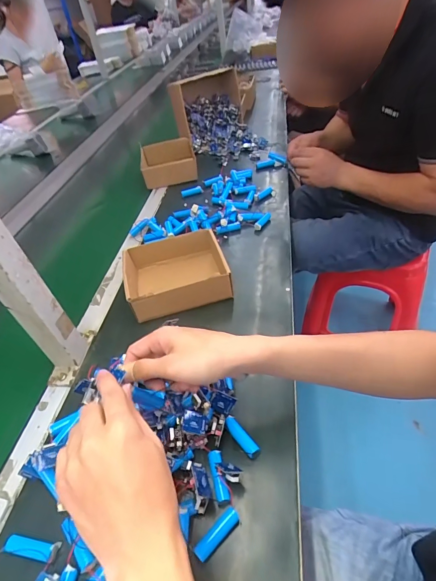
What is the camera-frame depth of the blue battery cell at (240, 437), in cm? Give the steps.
Edge pixels: (225, 419), (257, 455)
Real size across the line of sight ≈ 5.5 cm
Size in pixels = √((257 − 225)² + (455 − 419)²) = 48 px
Focal length ≈ 340 px
Depth = focal length × real size / size in pixels = 340 × 5.5 / 48 = 39.0 cm
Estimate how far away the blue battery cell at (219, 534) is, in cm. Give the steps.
Edge pixels: (236, 511), (196, 557)
Real size across the line of sight ≈ 5.9 cm
Size in pixels = √((236 − 196)² + (557 − 511)²) = 61 px
Depth = focal length × real size / size in pixels = 340 × 5.9 / 61 = 32.9 cm
